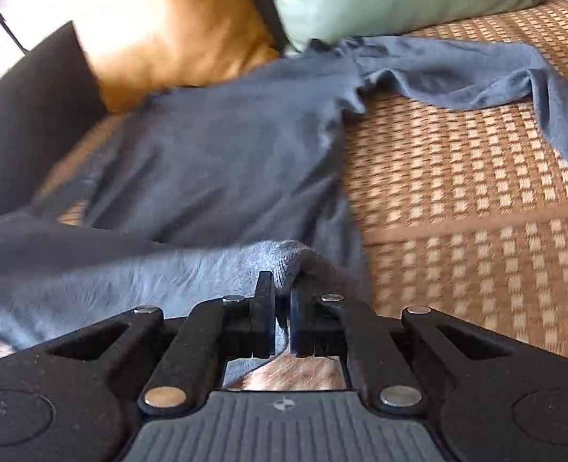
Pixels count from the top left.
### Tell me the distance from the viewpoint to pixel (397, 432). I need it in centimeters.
Maybe 5.2 centimeters.

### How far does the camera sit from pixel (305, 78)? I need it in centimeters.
It's about 51.8 centimeters away.

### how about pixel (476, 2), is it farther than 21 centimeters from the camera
Yes

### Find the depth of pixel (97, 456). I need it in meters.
0.044 meters.

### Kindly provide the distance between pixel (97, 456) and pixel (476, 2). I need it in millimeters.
roughly 615 millimeters

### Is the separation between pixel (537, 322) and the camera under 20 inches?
Yes

